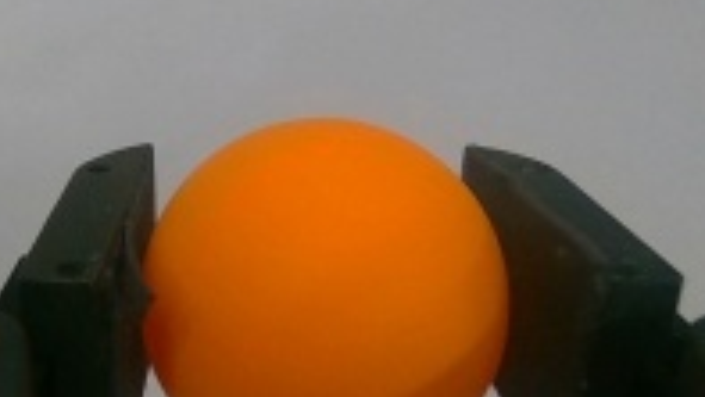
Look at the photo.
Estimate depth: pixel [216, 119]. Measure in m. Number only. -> 0.262
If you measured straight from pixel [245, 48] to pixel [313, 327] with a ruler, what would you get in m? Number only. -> 0.216
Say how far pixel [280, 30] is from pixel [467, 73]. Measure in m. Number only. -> 0.070
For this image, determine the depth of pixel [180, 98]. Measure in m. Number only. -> 0.263
